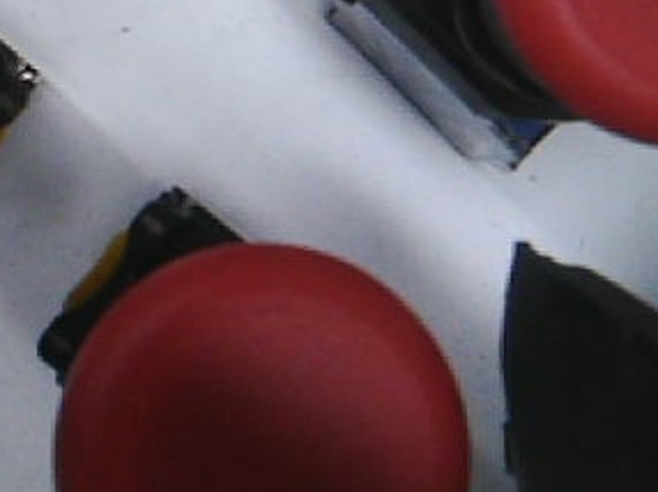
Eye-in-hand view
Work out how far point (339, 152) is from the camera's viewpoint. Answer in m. 0.180
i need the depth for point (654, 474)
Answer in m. 0.097
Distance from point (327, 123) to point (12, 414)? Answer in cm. 6.6
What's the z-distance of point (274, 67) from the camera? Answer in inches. 7.0
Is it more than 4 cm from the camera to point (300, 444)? Yes.
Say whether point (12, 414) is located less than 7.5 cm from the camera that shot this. No.
